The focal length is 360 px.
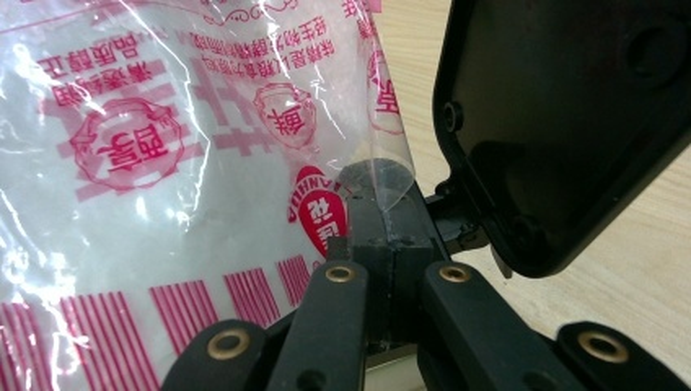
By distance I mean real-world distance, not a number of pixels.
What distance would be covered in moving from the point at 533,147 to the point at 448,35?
0.154ft

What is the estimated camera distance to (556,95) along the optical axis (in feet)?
0.239

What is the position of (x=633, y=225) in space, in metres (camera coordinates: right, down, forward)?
(0.150, 0.016, 0.183)

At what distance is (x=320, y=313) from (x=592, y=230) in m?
0.055

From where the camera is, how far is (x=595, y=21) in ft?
0.197

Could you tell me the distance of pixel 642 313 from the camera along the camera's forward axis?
0.159 m

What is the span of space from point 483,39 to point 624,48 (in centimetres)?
4.4

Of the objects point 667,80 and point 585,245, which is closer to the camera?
point 667,80

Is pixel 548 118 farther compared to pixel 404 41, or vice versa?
pixel 404 41

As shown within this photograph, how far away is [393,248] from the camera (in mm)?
80

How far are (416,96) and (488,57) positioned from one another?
0.637 feet

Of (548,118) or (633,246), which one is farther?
(633,246)

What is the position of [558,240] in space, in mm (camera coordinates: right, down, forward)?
(48, 10, 79)

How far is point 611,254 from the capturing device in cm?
17.7

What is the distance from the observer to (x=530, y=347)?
0.168ft

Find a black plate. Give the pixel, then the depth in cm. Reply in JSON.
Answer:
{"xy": [563, 123], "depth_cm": 7.2}

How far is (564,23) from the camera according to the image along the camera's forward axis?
0.067 m

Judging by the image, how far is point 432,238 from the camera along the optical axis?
0.088 metres
